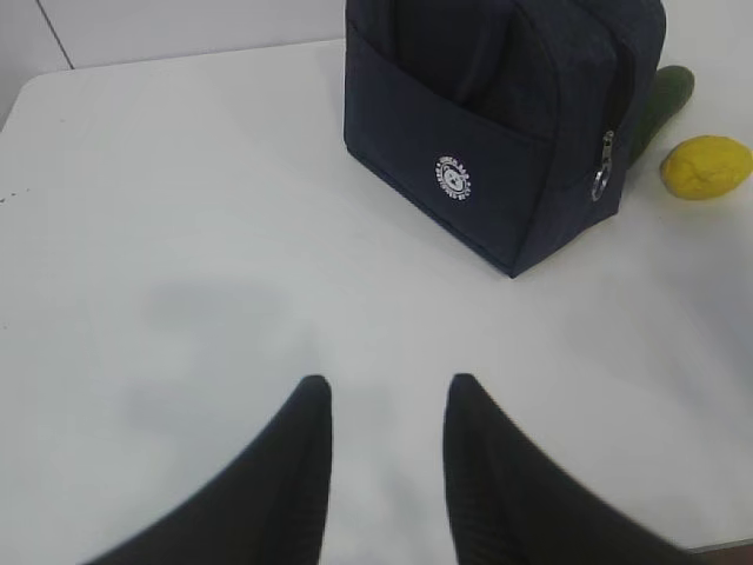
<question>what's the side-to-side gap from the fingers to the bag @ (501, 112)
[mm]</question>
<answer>I'd say 75 mm to the right.</answer>
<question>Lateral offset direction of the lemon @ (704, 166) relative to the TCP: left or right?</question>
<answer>Going by the photo, right.</answer>
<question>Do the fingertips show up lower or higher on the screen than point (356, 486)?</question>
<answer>In the image, the fingertips appear higher than point (356, 486).</answer>
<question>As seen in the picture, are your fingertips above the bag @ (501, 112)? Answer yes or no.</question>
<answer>No.</answer>
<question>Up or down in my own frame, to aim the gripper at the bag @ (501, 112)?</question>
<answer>You'd move up.</answer>
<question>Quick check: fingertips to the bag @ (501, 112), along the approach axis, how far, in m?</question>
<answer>The bag @ (501, 112) is 0.274 m ahead.</answer>
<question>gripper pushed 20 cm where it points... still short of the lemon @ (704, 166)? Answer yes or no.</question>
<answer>yes</answer>
